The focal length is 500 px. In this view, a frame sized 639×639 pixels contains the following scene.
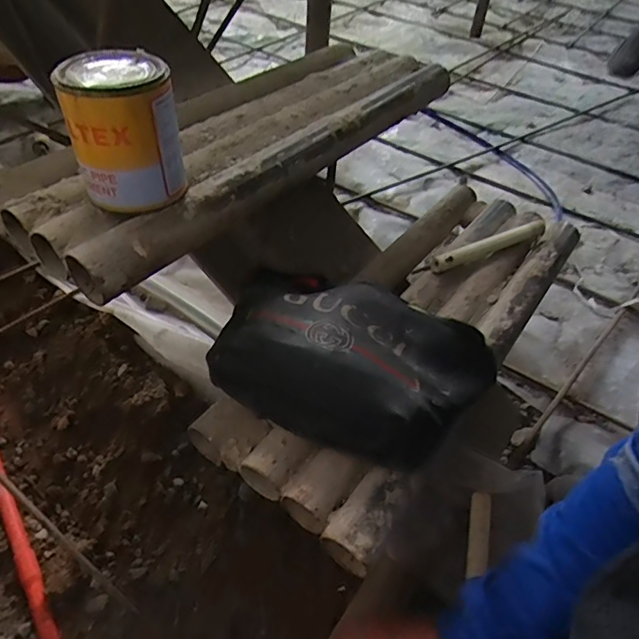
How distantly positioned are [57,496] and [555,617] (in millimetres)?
685

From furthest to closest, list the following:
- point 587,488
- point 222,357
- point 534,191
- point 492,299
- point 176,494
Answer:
1. point 534,191
2. point 176,494
3. point 492,299
4. point 222,357
5. point 587,488

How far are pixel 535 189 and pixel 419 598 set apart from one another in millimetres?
1020

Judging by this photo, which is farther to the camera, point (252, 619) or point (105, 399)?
point (105, 399)

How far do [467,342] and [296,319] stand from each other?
165mm

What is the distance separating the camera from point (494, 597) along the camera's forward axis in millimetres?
407

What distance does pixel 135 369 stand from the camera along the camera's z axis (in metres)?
0.804

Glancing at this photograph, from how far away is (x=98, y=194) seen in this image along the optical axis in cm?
41.1

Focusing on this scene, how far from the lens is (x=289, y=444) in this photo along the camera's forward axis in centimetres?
45.9

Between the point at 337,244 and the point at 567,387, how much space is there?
1.529 feet

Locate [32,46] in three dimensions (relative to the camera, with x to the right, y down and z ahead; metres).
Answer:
(-0.384, -0.365, 0.672)

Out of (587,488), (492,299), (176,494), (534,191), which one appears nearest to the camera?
(587,488)

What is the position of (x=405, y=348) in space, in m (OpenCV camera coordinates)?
(0.081, 0.027, 0.473)

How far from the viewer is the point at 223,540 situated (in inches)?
26.51

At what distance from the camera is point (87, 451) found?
77.3 centimetres

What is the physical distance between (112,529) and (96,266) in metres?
0.471

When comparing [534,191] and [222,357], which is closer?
[222,357]

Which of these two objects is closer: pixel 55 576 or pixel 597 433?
pixel 55 576

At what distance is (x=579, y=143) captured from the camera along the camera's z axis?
4.324 ft

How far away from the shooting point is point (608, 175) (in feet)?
4.128

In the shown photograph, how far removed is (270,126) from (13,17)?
0.408 m

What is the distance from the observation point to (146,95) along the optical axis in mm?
364

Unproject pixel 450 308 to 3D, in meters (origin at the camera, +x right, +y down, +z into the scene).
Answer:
(0.156, -0.013, 0.598)
